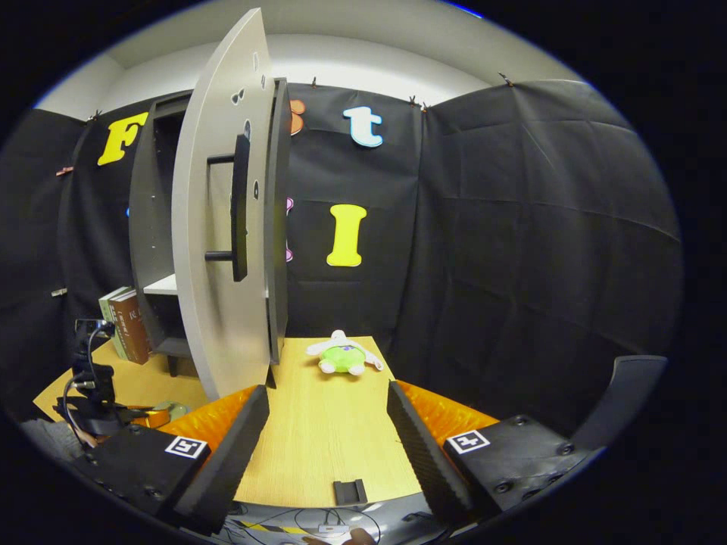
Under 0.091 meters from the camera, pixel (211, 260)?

Nope.

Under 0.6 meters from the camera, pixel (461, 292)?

Nope.

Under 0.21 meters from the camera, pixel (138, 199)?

Nope.

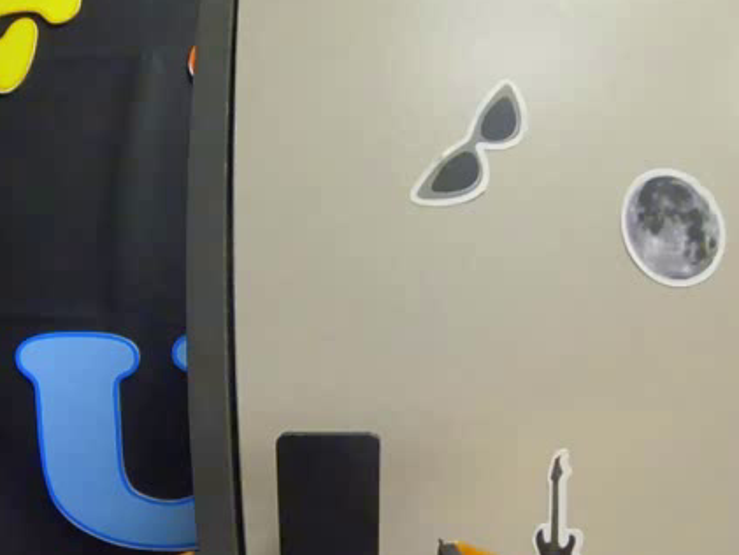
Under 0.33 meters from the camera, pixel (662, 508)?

Yep.

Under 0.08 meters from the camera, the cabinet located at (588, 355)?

Nope.

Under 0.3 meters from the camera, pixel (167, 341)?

Nope.

